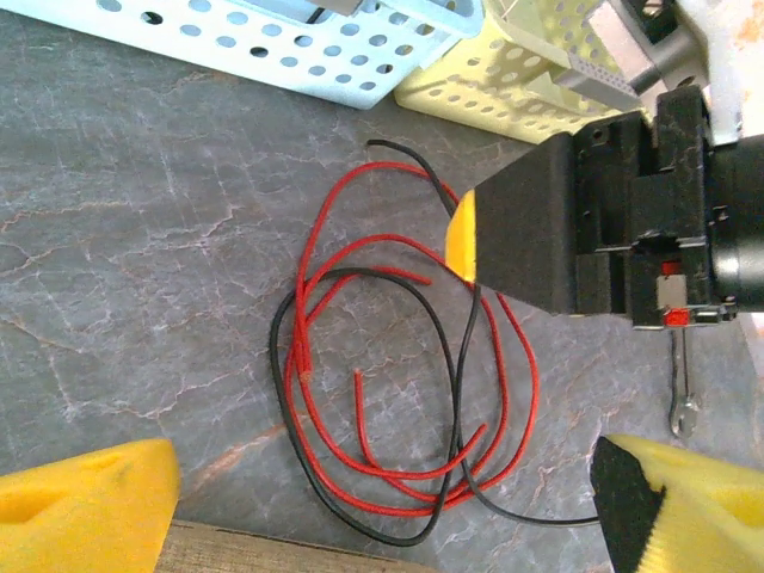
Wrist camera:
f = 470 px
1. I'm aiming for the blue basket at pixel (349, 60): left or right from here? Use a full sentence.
To line up with the blue basket at pixel (349, 60), the gripper must shift left.
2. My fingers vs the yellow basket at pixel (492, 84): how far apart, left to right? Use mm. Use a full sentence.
The side offset from the fingertips to the yellow basket at pixel (492, 84) works out to 62 mm to the right.
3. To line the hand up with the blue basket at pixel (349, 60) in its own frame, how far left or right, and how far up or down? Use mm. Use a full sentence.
To line the gripper up with the blue basket at pixel (349, 60) in its own frame, it should move 17 mm to the left and 72 mm up.
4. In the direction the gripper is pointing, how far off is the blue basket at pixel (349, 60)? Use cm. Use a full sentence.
Depth-wise, along the approach, the blue basket at pixel (349, 60) lies in front of the fingers by 17 cm.
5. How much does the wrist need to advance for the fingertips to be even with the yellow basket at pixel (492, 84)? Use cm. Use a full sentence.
Only counting the approach direction, the yellow basket at pixel (492, 84) is forward of the fingertip plane by 22 cm.
